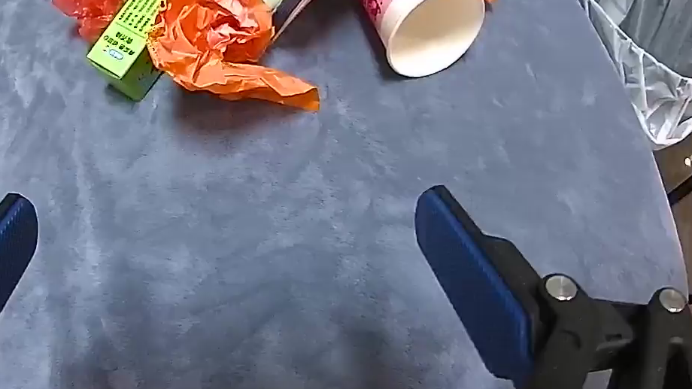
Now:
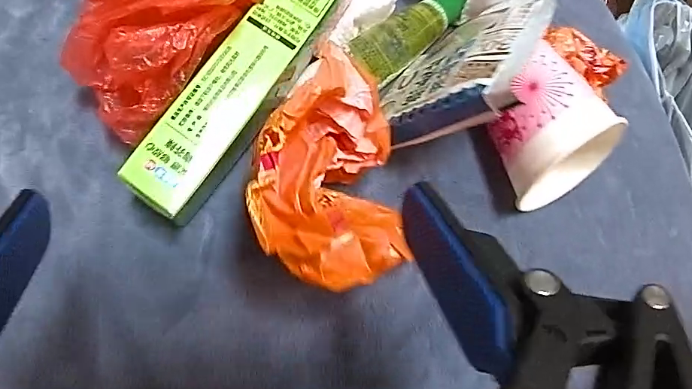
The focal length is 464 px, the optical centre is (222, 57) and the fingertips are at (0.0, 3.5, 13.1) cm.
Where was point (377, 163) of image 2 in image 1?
[259, 36]
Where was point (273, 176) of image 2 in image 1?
[162, 26]
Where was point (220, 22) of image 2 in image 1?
out of view
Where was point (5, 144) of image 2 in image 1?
[19, 69]
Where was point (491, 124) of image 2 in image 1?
[366, 10]
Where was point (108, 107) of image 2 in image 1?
[84, 25]
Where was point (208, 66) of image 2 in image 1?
out of view
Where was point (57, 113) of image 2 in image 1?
[55, 44]
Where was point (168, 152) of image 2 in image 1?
[117, 39]
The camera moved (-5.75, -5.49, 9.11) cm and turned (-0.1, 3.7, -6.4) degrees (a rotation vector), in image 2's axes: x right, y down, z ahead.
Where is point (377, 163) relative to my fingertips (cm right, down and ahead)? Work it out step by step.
Same point in image 1: (259, 36)
Lens distortion: small
With the camera's turn undone = (259, 36) rotated by (0.1, -3.7, 6.4) degrees = (231, 38)
Parallax in x = 231 - 377 = -146 px
Pixels from centre = 231 - 222 = 9 px
Depth = (focal length * move right - pixels from centre * move ahead) / parallax = (464 * (-5.75) - 9 * 9.11) / (-146) = (-2668 - 81.99) / (-146) = -2749.99 / (-146) = 18.8 cm
Right of the camera: about 6.7 cm
Down from the camera: about 4.6 cm
From the fingertips = (right, down, depth) - fingertips = (6.7, 4.6, 18.8) - (0.0, 3.5, 13.1) = (6.7, 1.1, 5.7) cm
Between the fingers? no
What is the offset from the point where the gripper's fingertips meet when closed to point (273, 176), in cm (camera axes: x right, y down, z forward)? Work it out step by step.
Same point in image 1: (162, 26)
Lens distortion: small
With the camera's turn undone = (162, 26) rotated by (0.1, -3.7, 6.4) degrees = (135, 17)
Parallax in y = 17 - 176 = -159 px
Pixels from centre = 17 - 57 = -40 px
Depth = (focal length * move down - pixels from centre * move ahead) / parallax = (464 * (-5.49) - (-40) * 9.11) / (-159) = (-2547.36 - (-364.4)) / (-159) = -2182.96 / (-159) = 13.7 cm
Right of the camera = (x - centre x) * depth / focal length = (273 - 222) * 13.7 / 464 = 1.5 cm
Down from the camera = (y - centre y) * depth / focal length = (176 - 57) * 13.7 / 464 = 3.5 cm
From the fingertips = (right, down, depth) - fingertips = (1.5, 3.5, 13.7) - (0.0, 3.5, 13.1) = (1.5, 0.0, 0.6) cm
Between the fingers? maybe
